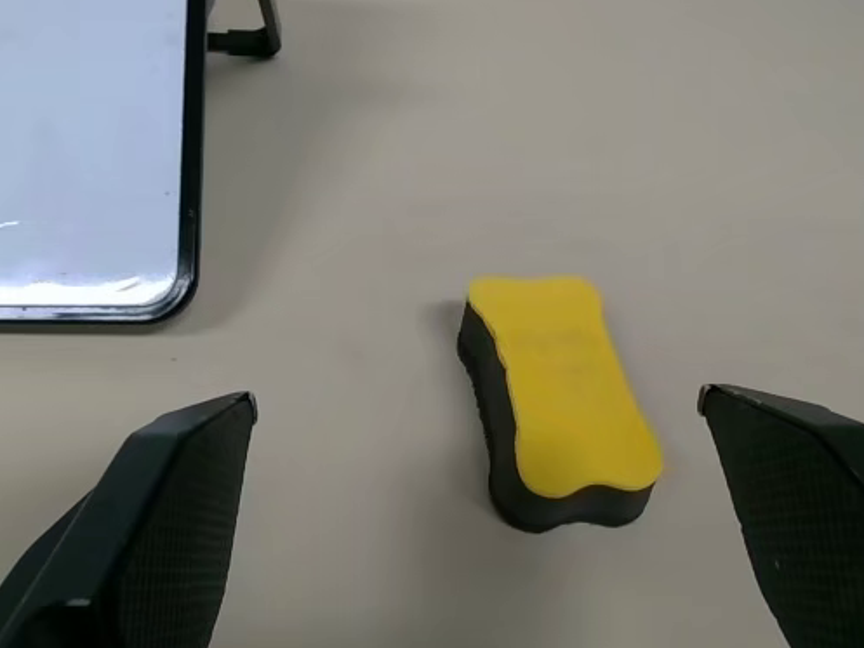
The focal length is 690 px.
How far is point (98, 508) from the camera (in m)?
0.066
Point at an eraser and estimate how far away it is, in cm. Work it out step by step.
Pixel: (562, 398)
Edge pixels: (480, 418), (630, 384)
Span in pixels = sqrt((630 - 480)**2 + (418 - 384)**2) = 154 px
Physical span ~ 3.7 cm
Distance from the camera = focal length * physical span / span in pixels = 690 * 3.7 / 154 = 16.6 cm
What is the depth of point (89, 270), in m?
0.175
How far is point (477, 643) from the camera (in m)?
0.145
